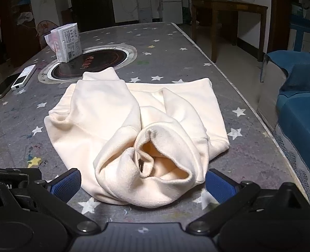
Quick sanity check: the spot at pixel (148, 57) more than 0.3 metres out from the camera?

yes

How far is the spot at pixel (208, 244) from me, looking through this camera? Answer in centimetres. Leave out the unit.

4.8

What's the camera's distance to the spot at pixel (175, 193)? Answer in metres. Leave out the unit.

0.174

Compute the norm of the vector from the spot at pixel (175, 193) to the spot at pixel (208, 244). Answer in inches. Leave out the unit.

5.1

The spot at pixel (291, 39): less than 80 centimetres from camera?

no

